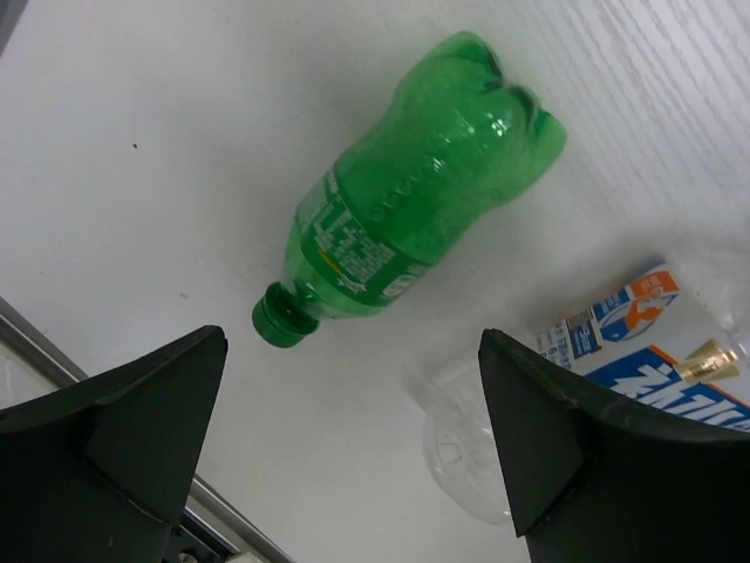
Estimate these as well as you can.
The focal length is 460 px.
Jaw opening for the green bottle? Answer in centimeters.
About 5.7 cm.
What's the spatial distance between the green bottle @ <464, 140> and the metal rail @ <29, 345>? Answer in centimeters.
Roughly 36.5 cm.
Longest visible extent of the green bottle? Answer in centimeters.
close to 15.7 cm
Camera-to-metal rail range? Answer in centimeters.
Depth: 35.1 cm.
